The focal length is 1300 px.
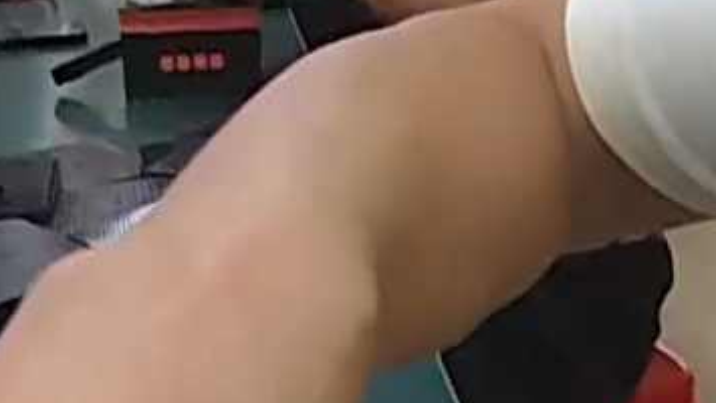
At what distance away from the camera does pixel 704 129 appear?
32.5cm

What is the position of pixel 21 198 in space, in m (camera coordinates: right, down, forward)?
(-0.189, -0.002, 0.720)

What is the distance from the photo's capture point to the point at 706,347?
1257mm

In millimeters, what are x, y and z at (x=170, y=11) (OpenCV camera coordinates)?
(-142, -144, 980)

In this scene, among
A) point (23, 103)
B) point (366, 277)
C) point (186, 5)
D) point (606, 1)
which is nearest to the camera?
point (366, 277)

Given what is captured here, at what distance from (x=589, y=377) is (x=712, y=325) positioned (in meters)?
0.124

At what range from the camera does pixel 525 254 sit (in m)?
0.349

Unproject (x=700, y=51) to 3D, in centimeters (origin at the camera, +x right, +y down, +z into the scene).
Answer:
(8.3, -3.6, 32.4)

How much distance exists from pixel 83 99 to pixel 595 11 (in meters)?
0.737

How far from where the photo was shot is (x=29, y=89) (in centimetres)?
120.1

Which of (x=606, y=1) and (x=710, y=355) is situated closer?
(x=606, y=1)

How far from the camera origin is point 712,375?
1294 mm

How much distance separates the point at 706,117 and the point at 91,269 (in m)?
0.184

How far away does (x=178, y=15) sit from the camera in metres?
0.982

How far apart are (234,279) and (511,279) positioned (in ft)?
0.581

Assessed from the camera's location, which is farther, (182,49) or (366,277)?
(182,49)

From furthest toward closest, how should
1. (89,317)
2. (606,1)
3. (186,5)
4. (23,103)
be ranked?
(23,103) > (186,5) > (606,1) > (89,317)

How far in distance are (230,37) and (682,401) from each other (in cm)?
61.0

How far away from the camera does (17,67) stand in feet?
3.870

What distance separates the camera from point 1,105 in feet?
4.002

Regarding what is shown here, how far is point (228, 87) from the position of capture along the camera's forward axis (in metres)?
1.001

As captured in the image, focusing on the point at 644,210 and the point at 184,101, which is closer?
the point at 644,210

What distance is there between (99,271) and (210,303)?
0.077ft
